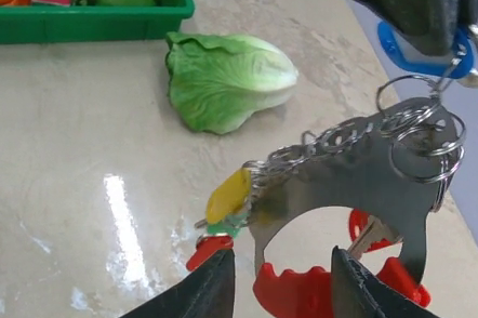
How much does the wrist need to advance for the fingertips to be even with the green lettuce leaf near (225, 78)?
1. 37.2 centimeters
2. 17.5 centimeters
1
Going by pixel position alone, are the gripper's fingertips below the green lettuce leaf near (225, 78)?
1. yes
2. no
1
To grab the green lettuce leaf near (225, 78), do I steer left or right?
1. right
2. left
2
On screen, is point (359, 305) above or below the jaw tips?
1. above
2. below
2
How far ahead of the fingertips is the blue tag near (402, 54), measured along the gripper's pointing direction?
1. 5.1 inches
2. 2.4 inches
2
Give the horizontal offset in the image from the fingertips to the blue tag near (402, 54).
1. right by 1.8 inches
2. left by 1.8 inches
1
